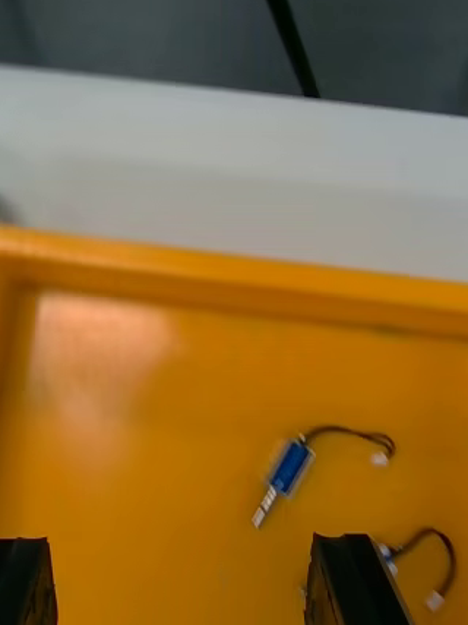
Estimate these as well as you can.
Tell me how far into the scene pixel (x=402, y=56) sits, measured from the camera.
Answer:
123.5 centimeters.
Tell me the distance from the camera to pixel (x=82, y=337).
Answer:
34.1 centimeters.
Please tell me the depth of pixel (x=313, y=56) as seen from the camera.
Answer:
121.9 centimeters.
How far back from the lens is pixel (x=202, y=201)?
Answer:
36.1 centimeters.
Which one's nearer, pixel (x=275, y=270) or pixel (x=272, y=321)?
Answer:
Pixel (x=275, y=270).
Could you estimate how far pixel (x=186, y=299) is from the camera?
Answer:
33.9 centimeters.
